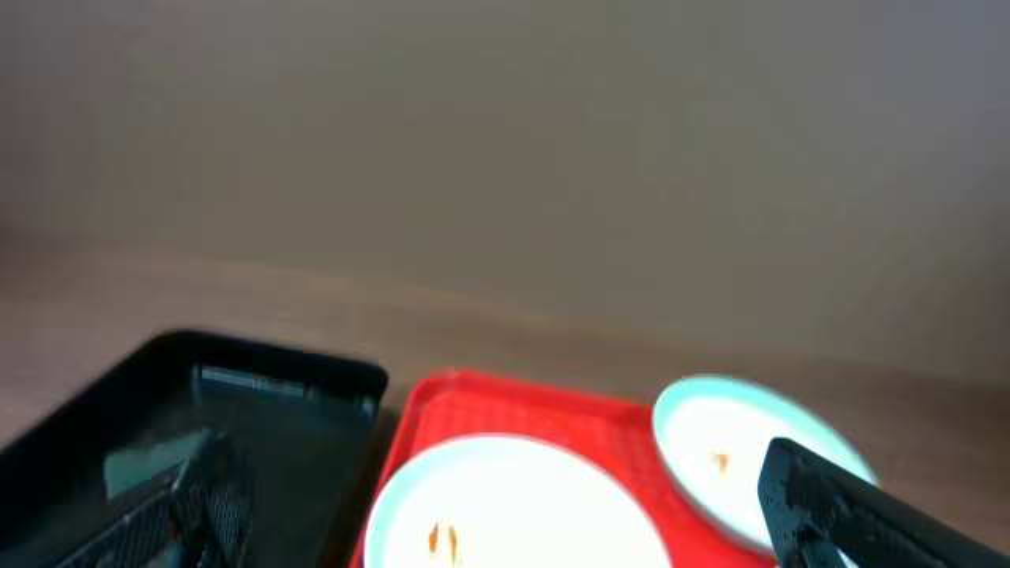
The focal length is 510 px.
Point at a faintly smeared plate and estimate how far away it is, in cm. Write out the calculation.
Position in the image: (496, 504)
Opposite edges: (376, 501), (636, 501)
Apparent size = 636 - 376 = 260 px
Real size ~ 17.7 cm
Depth = focal length * real size / apparent size = 510 * 17.7 / 260 = 34.7 cm
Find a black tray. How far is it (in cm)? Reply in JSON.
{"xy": [289, 399], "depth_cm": 41.0}
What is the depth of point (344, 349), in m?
0.49
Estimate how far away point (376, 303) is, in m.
0.58
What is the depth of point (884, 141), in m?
0.58
